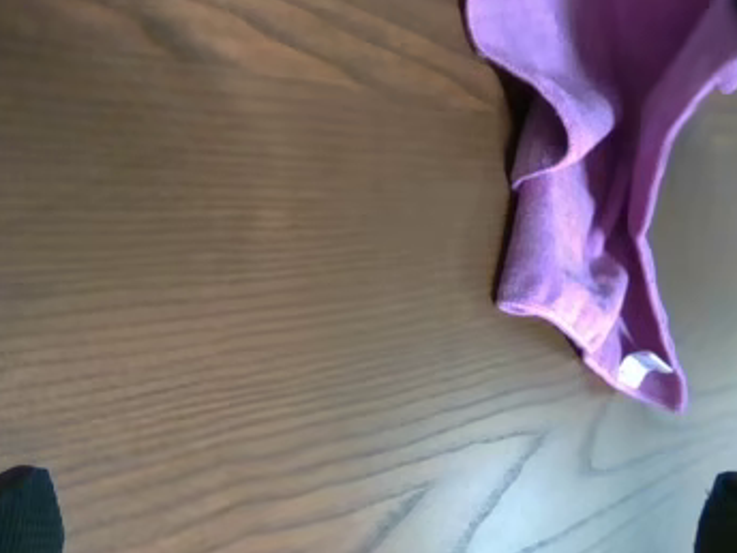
**If someone looks at this photo as it is, which side, left or right, should they search for the cloth located at (605, 151)?**
Right

**If this photo were mirrored horizontally, on which side of the gripper would the tag located at (648, 369) appear, right or left?**
Left

**Fill the blank with right or left so the sentence is incorrect for the camera view: 'The gripper is not to the ___ of the tag located at (648, 369).'**
Left

